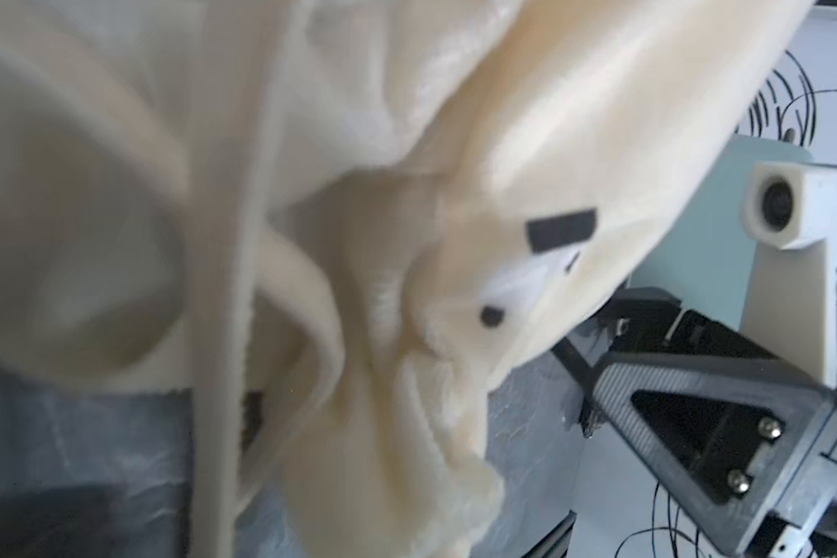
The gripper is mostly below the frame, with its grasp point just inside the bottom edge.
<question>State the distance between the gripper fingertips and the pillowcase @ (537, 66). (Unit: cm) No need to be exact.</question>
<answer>8</answer>
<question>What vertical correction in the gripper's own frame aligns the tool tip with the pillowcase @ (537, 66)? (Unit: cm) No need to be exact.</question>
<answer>up: 7</answer>
